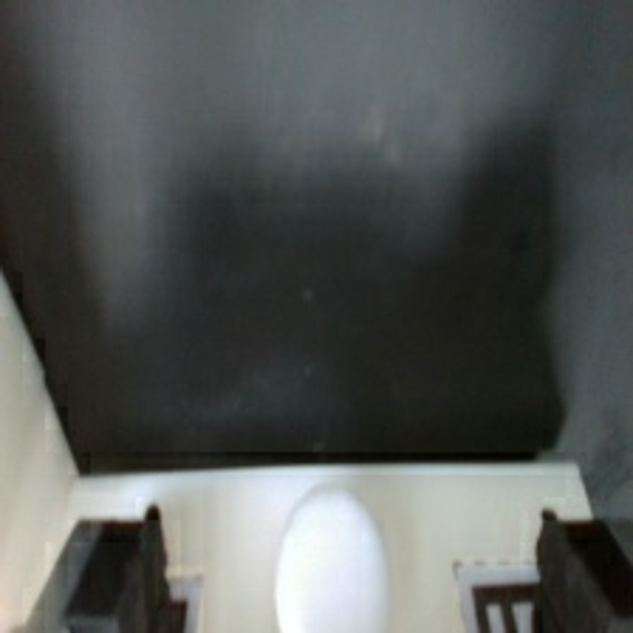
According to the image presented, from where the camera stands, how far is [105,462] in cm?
9.6

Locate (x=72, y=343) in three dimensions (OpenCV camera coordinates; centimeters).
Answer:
(-4.9, 0.3, 8.7)

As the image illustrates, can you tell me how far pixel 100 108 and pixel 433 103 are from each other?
0.168 ft

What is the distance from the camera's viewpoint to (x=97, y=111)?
2.69 inches

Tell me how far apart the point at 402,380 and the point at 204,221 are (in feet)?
0.147

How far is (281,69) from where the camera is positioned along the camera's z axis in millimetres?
67

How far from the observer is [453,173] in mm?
75

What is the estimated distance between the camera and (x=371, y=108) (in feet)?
0.229

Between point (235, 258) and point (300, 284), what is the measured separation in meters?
0.012

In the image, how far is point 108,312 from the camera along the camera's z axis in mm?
85

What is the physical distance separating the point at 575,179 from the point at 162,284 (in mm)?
73

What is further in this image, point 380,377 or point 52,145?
point 380,377

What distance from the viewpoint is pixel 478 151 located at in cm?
7.4

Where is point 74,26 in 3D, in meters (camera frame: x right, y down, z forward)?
(-0.035, -0.023, 0.063)

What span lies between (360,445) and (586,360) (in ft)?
0.160

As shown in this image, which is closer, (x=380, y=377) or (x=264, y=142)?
(x=264, y=142)

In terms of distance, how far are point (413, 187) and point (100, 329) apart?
6.1 cm

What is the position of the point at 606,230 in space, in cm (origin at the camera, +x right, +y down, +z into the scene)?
(5.2, -0.8, 8.1)

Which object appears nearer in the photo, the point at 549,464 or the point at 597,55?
the point at 597,55

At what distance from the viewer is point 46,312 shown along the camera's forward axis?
8.4 centimetres

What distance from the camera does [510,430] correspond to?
10.0 cm
